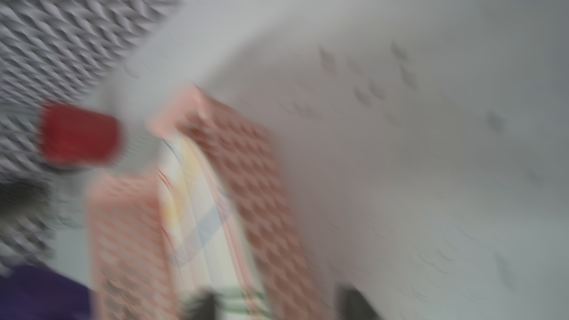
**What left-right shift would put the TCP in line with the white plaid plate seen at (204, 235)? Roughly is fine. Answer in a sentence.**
Centering the tool tip on the white plaid plate seen at (204, 235) calls for a sideways translation of 38 millimeters to the left.

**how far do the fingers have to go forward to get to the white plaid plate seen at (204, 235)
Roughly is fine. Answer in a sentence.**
Moving straight along its axis, the tool tip reaches the level of the white plaid plate seen at (204, 235) after 52 millimeters.

